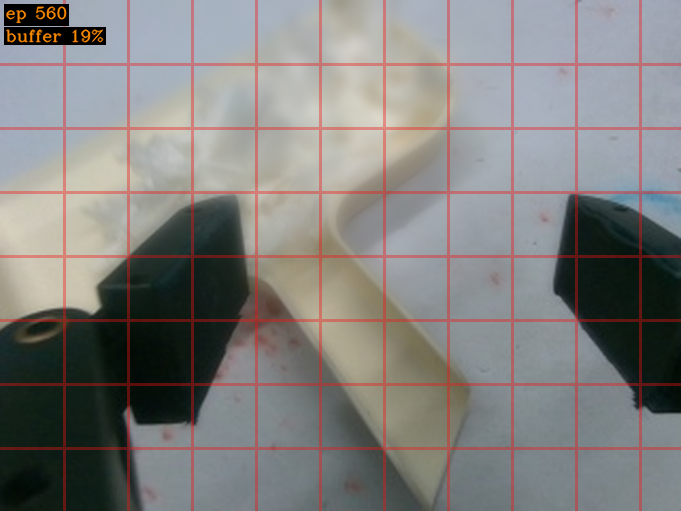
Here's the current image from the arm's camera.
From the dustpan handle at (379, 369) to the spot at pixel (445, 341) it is 2 cm.
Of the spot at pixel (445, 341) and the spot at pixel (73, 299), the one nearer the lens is the spot at pixel (445, 341).
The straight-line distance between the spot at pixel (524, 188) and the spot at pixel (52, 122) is 20 cm.
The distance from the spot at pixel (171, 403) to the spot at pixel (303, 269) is 8 cm.
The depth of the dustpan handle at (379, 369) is 14 cm.
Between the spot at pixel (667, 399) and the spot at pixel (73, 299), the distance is 17 cm.
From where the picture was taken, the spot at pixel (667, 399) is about 7 cm away.
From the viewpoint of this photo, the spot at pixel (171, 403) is 8 cm away.
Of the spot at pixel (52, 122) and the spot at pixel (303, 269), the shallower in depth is the spot at pixel (303, 269).
